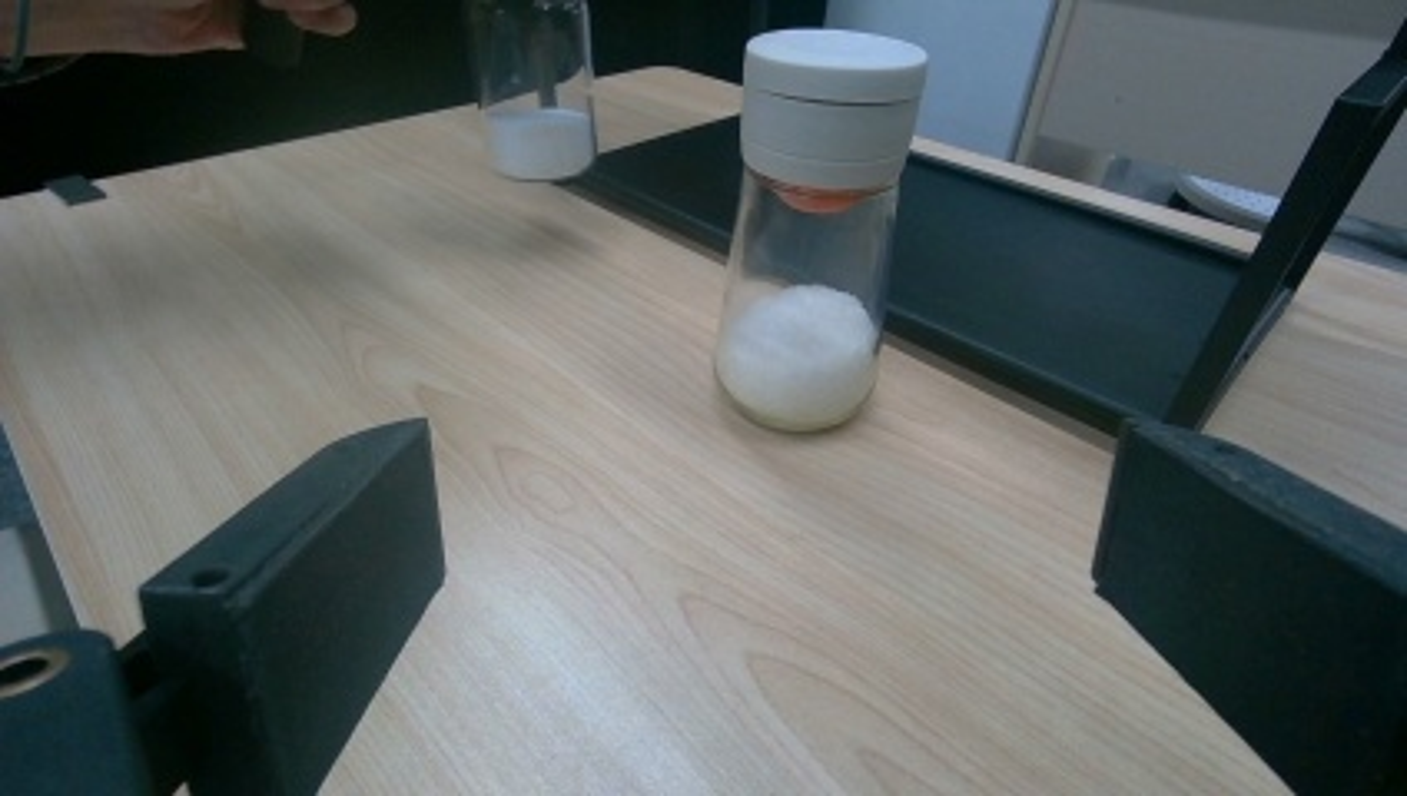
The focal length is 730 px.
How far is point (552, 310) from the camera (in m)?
0.372
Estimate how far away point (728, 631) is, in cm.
22.2
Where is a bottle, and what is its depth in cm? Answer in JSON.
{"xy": [834, 81], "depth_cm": 21.3}
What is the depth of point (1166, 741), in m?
0.200
